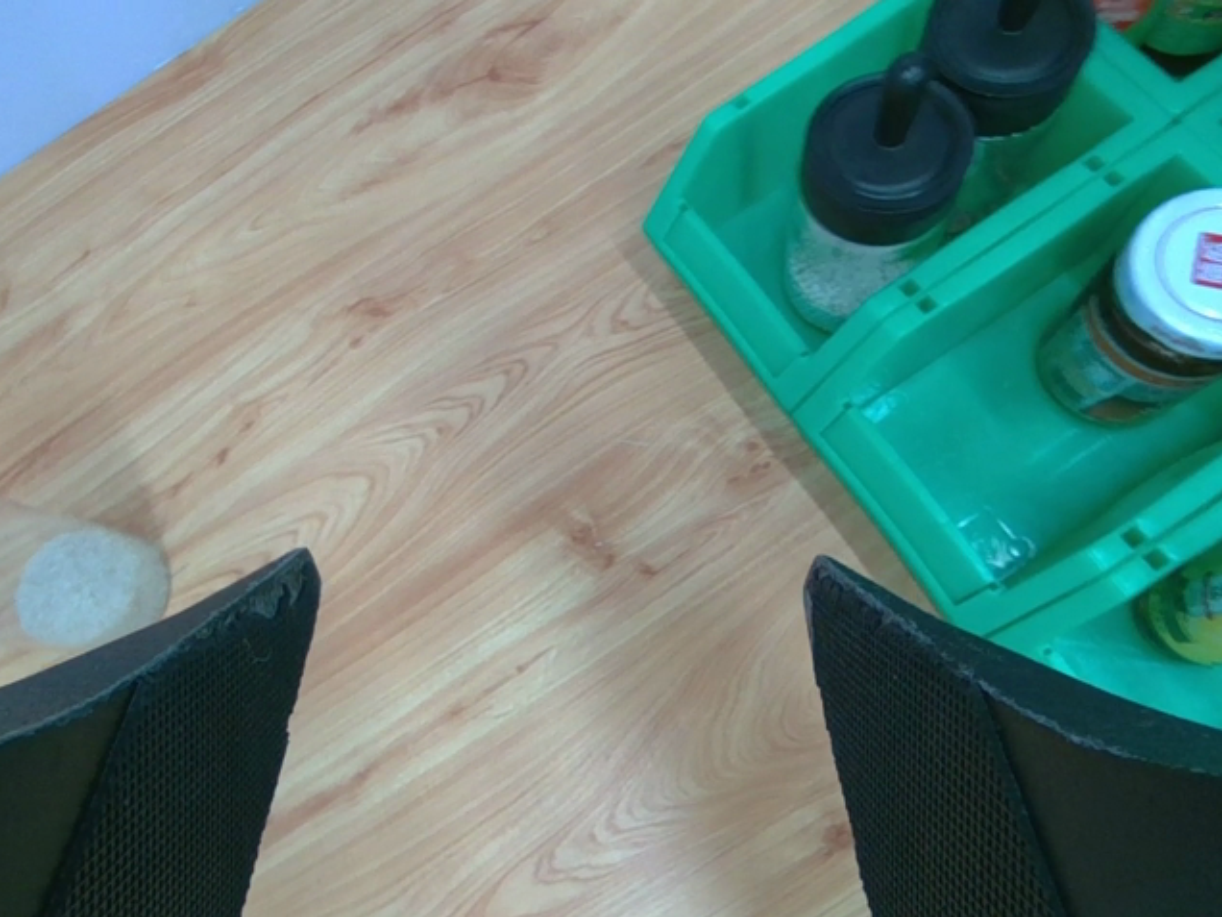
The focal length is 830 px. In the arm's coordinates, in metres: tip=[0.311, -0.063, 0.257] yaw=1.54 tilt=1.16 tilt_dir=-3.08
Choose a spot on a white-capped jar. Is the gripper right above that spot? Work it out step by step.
White-capped jar: at (1213, 287)
Spot straight below the gripper: (675, 652)
Offset right in the picture ≈ 0.196 m
Offset up in the picture ≈ 0.118 m
Picture right, in the arm's axes = (cos(yaw), sin(yaw)) = (cos(1.54), sin(1.54)) = (0.031, 1.000)
Picture up, in the arm's axes = (-sin(yaw), cos(yaw)) = (-1.000, 0.031)
Move = offset right × picture right + offset up × picture up = 0.196 × (0.031, 1.000) + 0.118 × (-1.000, 0.031) = (-0.112, 0.200) m
Goal = tip + move = (0.311, -0.063) + (-0.112, 0.200) = (0.199, 0.137) m
Length of the move = √((-0.112)² + 0.200²) = 0.229 m
Lined up (within 0.02 m)? 0.229 ≥ 0.02, so no
